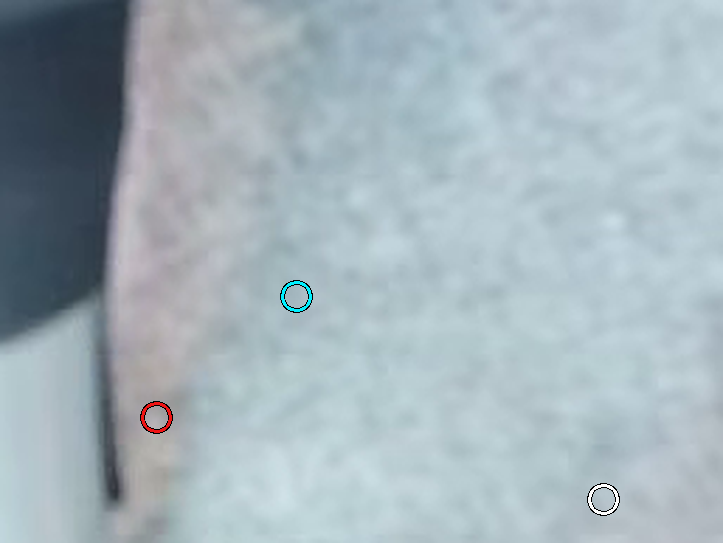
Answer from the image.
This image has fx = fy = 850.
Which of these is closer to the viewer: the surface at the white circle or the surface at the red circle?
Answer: the surface at the red circle
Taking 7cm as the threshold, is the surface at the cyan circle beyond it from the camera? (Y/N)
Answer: Y
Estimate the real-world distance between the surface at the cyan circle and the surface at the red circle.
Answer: 2.6cm
